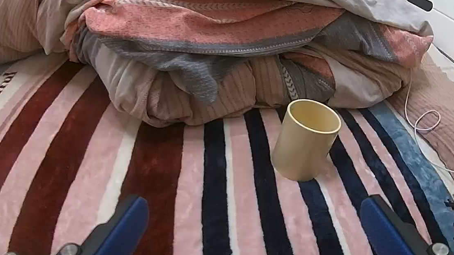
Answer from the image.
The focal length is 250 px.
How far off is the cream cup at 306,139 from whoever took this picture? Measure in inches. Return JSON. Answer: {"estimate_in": 12.7}
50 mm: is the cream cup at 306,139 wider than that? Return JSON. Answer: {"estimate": true}
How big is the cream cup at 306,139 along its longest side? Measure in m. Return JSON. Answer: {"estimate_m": 0.125}
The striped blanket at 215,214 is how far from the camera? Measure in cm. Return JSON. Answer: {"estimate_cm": 29.0}
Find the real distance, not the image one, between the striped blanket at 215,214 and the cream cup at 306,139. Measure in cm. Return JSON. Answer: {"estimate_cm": 15.0}
